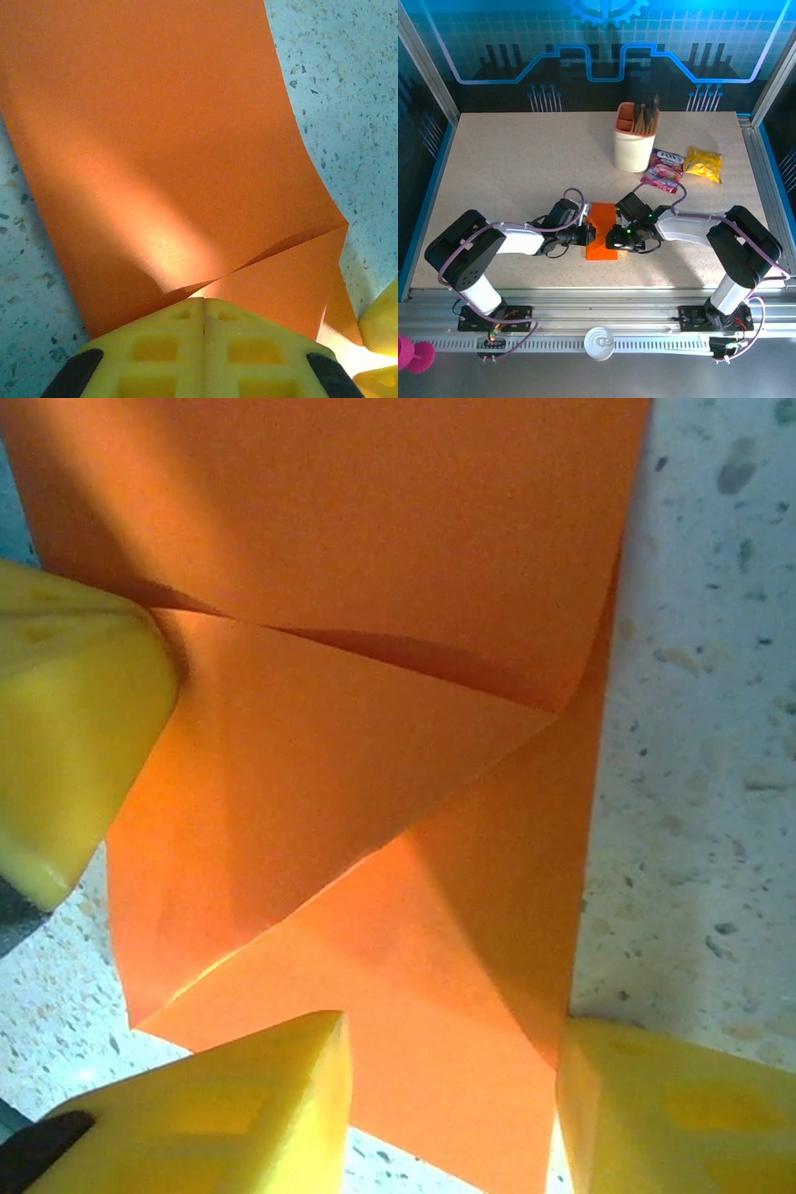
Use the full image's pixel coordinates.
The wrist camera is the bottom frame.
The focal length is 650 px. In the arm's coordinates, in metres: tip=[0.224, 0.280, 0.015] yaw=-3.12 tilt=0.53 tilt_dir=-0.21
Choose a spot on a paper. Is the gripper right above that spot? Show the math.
Paper: pixel (409, 597)
Where the gripper would land: (471, 1021)
Gap right in the image ≈ -0.008 m
Gap up in the image ≈ 0.061 m
Image right, in the arm's axes = (cos(yaw), sin(yaw)) = (cos(-3.12), sin(-3.12)) = (-1.000, -0.022)
Image up, in the arm's axes = (-sin(yaw), cos(yaw)) = (0.022, -1.000)
Move = gap right × image right + gap up × image up = -0.008 × (-1.000, -0.022) + 0.061 × (0.022, -1.000) = (0.009, -0.061) m
New position = tip + move = (0.224, 0.280) + (0.009, -0.061) = (0.233, 0.219) m
Distance to move = √(0.009² + (-0.061)²) = 0.062 m
Lined up (within 0.02 m)? 0.062 ≥ 0.02, so no
